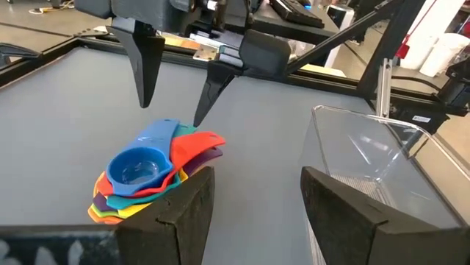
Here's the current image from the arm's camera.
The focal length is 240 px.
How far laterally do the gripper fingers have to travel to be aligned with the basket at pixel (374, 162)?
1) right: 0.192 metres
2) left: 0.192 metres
1) right: 0.192 metres
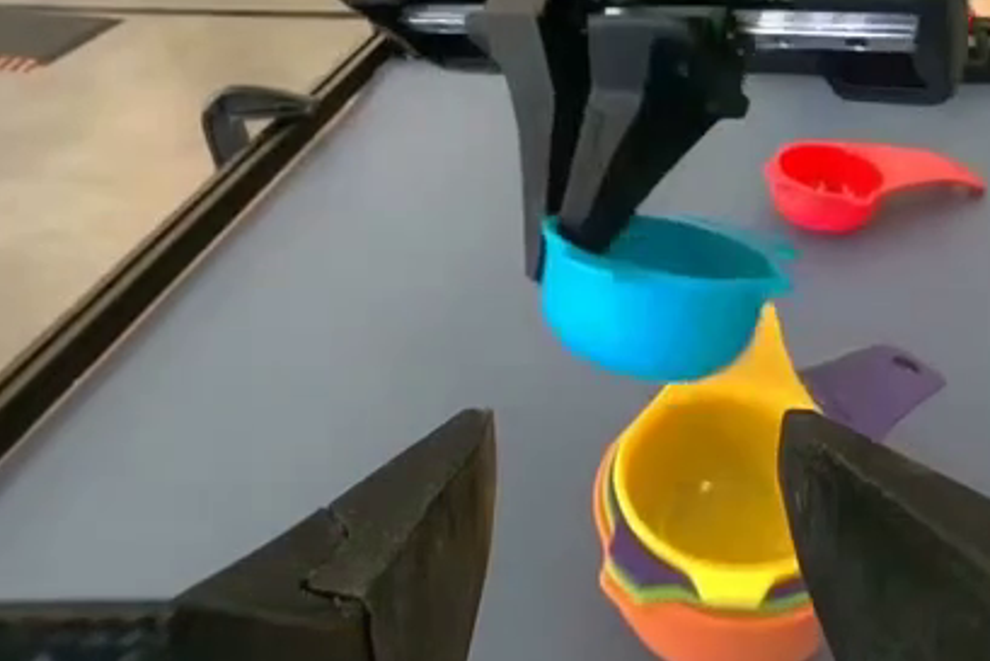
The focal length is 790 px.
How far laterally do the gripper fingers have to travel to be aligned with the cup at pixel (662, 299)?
Right: 0.012 metres.
